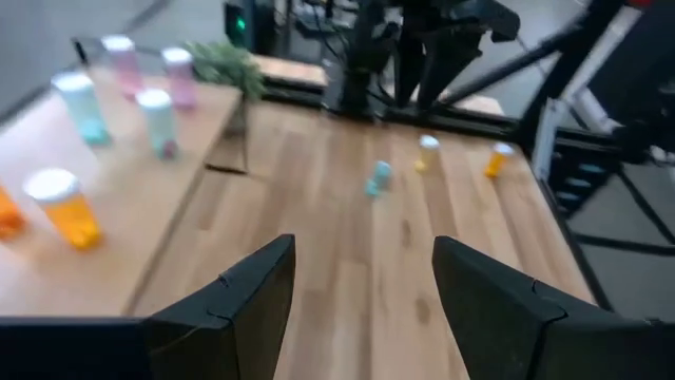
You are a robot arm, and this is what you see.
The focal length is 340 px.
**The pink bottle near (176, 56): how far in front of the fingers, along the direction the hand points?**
Roughly 0.289 metres

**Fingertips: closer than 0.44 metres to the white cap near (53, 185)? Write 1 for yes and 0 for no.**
1

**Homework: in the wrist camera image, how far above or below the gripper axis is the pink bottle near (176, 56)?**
Up: 0.068 metres

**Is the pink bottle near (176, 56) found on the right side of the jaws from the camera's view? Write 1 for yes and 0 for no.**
0

